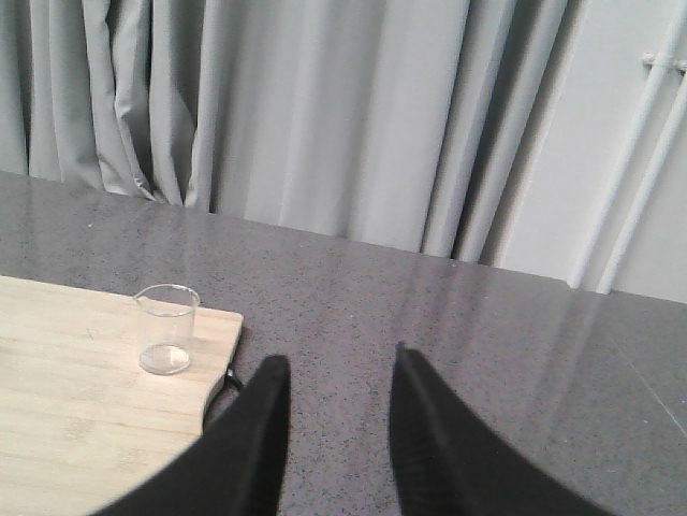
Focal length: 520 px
Could you tell me how far apart point (428,474) and point (122,175) really are in cm? Number only. -> 83.3
From this vantage point, how far off is point (75,468) in cm? Number only. -> 33.7
If I'm looking through this camera, how far away is point (543,154) in cm? Number only. -> 77.9
Which is closest to the camera between point (261,291) and point (122,175)? -> point (261,291)
How much larger is the depth of point (249,40) than that of point (428,474) in cm? Number only. -> 67.9
What's the camera depth reading for point (364,238) in cm? Number only. -> 85.7
Say how far point (261,291) is from point (364,238). (Unit: cm) Number only. -> 26.9
